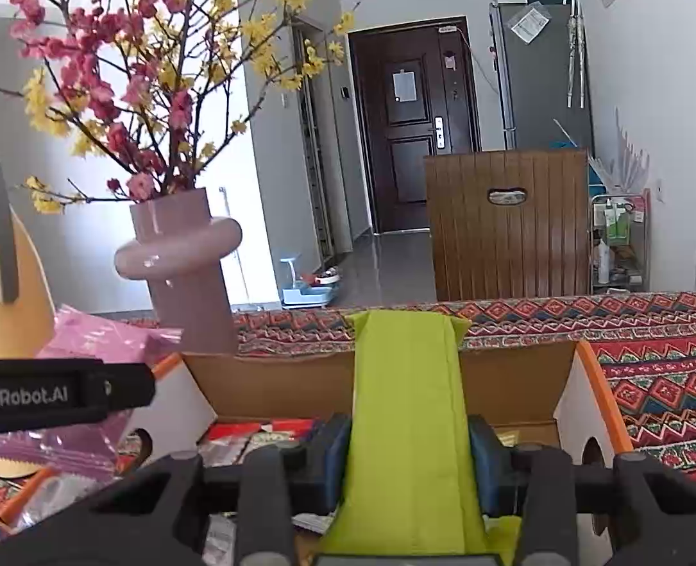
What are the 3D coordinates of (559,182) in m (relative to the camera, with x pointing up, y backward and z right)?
(0.240, -1.016, 0.483)

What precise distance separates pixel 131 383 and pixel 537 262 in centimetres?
105.5

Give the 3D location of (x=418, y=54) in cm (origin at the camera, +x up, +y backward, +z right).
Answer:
(227.2, -430.8, 63.7)

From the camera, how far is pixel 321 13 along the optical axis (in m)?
3.69

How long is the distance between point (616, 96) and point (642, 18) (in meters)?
0.63

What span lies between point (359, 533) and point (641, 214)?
2027 millimetres

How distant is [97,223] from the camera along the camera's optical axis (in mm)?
3069

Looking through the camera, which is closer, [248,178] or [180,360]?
[180,360]

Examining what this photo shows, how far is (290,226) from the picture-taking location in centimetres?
321.2

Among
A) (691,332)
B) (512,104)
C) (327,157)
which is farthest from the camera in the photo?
(327,157)

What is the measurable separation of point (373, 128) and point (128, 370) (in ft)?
15.68

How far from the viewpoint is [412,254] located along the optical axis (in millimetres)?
3932

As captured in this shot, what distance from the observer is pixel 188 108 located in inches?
16.71

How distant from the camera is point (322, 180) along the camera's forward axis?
378.8 cm

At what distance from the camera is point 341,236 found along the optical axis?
3961 mm

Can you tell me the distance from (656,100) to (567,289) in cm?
101.5

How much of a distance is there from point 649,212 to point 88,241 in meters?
3.48

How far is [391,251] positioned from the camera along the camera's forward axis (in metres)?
4.09

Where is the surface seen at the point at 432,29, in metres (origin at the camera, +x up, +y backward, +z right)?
(2.512, -4.180, 0.753)

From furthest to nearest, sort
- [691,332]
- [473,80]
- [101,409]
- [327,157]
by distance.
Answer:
[473,80], [327,157], [691,332], [101,409]

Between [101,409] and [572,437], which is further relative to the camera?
[572,437]

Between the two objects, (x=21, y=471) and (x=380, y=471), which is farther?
(x=21, y=471)

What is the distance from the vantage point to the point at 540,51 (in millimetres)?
2526
